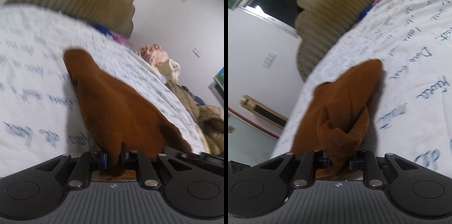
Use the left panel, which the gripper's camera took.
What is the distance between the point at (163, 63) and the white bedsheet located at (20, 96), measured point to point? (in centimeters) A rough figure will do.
113 cm
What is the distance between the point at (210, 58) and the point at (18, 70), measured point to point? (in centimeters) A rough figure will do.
252 cm
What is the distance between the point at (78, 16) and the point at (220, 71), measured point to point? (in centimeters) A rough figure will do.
234 cm
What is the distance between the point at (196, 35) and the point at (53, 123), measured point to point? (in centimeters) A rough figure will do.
254 cm
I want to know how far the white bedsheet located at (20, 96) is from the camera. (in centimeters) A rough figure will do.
15 cm
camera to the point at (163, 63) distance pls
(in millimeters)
1025 mm
